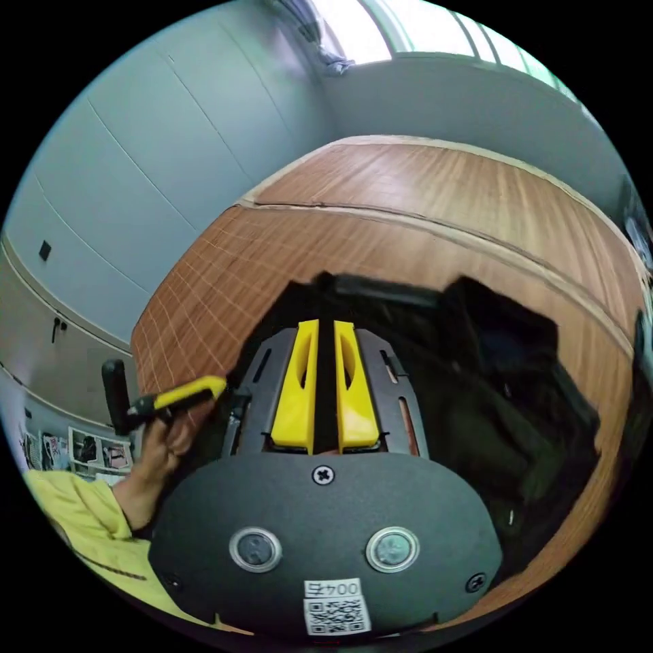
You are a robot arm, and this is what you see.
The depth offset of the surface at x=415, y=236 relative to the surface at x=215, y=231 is -14in.
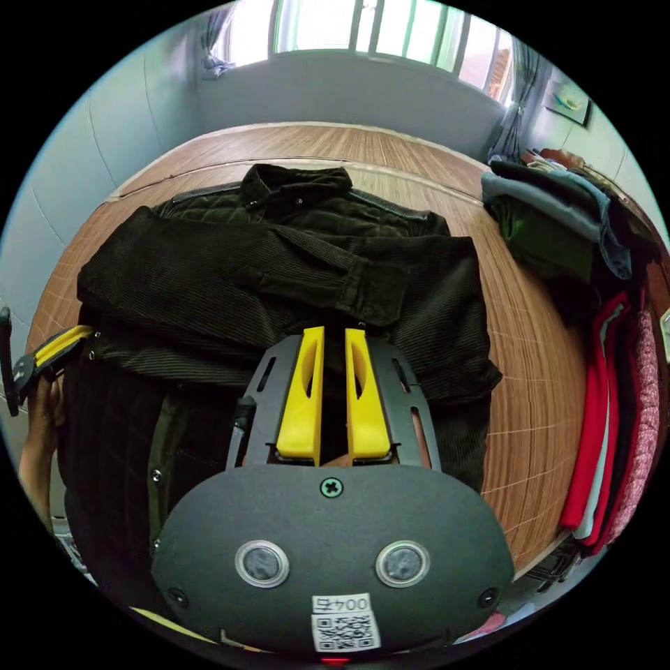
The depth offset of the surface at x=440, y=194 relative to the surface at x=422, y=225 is 4in.
